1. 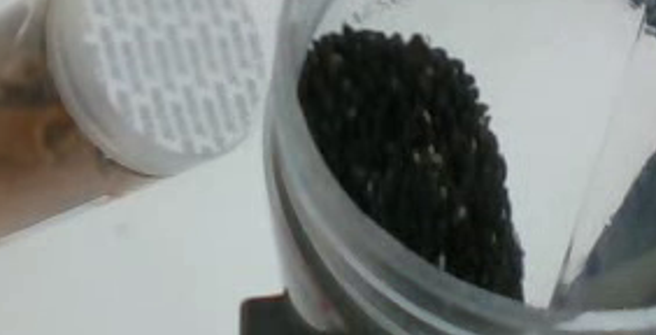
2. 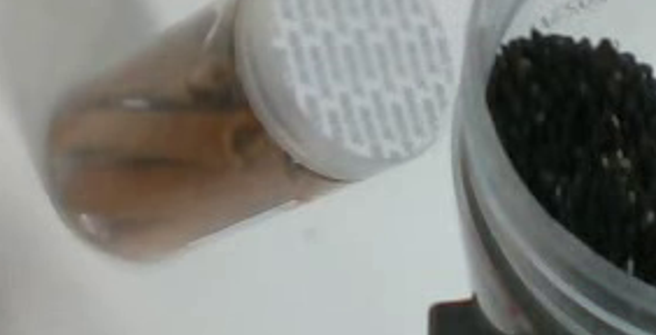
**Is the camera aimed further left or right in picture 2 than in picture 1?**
left

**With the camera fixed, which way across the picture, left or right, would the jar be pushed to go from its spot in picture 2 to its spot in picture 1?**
left

